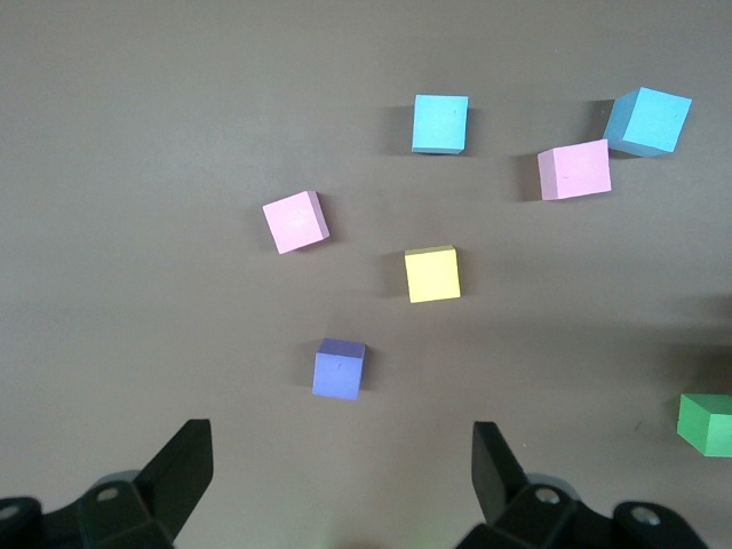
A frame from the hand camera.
If you cropped rows off the bottom of the photo one at a time, which of the purple cube at (x=339, y=359) or the pink cube at (x=295, y=220) would disappear first? Answer: the purple cube
Do you disagree or agree: the gripper isn't to the left of the pink cube at (x=295, y=220) in the wrist camera image. Answer: agree
If a tool sweeps the yellow cube at (x=432, y=279) rightward in the camera image, does the yellow cube at (x=432, y=279) get closer to the pink cube at (x=295, y=220)? Answer: no
